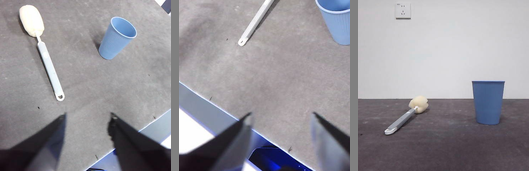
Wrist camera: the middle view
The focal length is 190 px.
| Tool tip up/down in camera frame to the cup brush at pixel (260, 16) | up |
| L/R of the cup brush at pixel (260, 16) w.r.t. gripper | left |
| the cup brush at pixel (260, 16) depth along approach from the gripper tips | 15.2 inches |
